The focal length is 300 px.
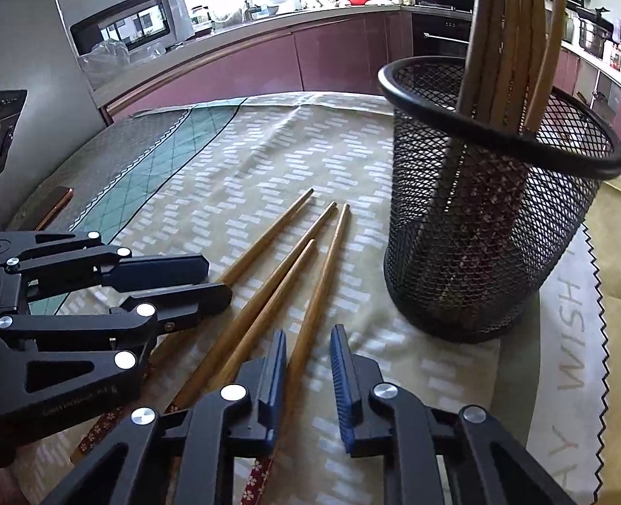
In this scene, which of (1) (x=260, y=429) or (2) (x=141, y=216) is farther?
(2) (x=141, y=216)

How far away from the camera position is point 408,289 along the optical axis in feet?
0.39

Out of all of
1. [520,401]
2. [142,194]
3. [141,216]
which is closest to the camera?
[520,401]

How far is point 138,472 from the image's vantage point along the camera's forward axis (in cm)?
4.3

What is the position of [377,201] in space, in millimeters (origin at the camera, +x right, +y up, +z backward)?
(42, 32, -182)

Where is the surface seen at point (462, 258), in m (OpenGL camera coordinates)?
(0.050, -0.002, -0.087)

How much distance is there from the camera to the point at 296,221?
18.0cm

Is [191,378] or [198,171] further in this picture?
[198,171]

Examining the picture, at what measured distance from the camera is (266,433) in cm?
6.4

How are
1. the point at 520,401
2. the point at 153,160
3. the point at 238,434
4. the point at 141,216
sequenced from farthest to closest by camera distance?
1. the point at 153,160
2. the point at 141,216
3. the point at 520,401
4. the point at 238,434

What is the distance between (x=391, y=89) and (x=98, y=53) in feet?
2.21

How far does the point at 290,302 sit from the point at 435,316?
69 mm

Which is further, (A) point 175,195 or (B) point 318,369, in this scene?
(A) point 175,195

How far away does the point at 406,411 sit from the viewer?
0.07 meters

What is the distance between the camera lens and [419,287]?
0.367 ft

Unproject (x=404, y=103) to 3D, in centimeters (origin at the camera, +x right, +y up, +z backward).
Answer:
(2.4, 3.8, -6.6)

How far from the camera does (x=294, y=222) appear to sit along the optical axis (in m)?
0.18

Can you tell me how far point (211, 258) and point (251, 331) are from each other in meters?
0.06

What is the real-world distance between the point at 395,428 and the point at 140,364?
8.4 centimetres

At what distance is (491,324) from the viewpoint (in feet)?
0.34

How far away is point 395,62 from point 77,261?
6.43 inches

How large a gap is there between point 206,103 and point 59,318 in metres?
0.34

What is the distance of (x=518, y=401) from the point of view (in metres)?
0.09
